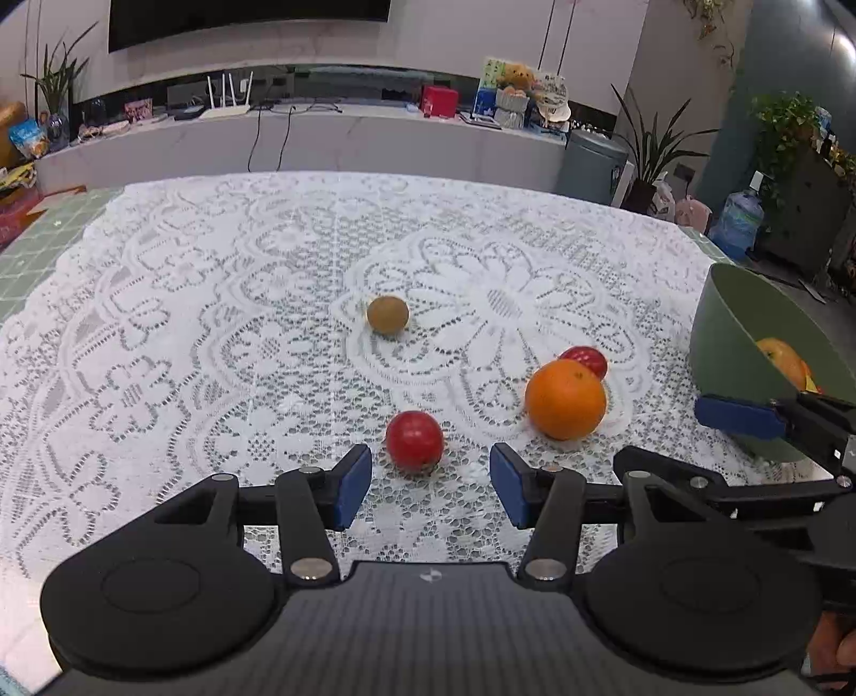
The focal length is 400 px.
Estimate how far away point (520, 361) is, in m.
0.270
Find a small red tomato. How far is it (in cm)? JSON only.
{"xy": [414, 436], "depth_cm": 18.7}
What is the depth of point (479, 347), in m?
0.274
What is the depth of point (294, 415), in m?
0.212
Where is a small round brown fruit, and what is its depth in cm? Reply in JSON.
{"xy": [388, 315], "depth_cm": 25.7}
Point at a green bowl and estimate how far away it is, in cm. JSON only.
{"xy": [741, 310], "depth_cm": 31.3}
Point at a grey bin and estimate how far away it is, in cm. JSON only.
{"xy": [593, 165], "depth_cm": 132.2}
